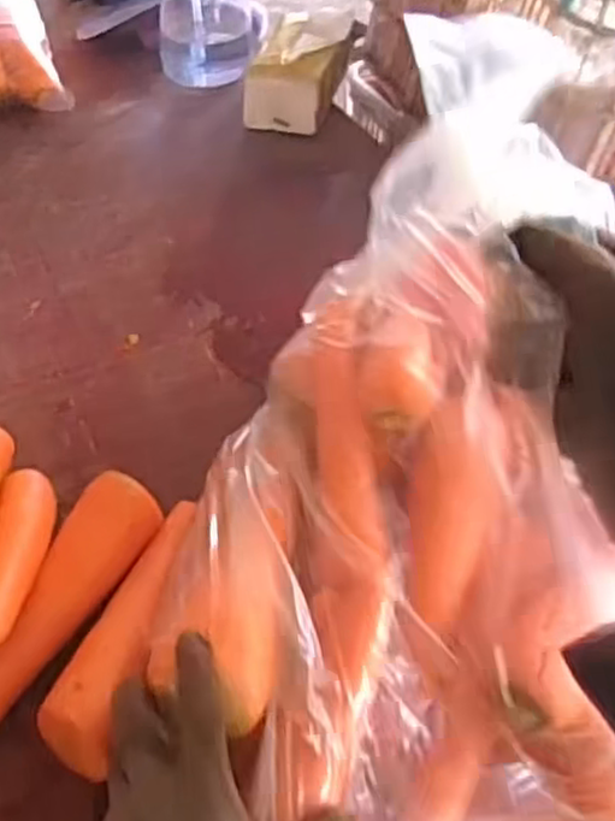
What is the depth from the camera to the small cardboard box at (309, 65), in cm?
97.2
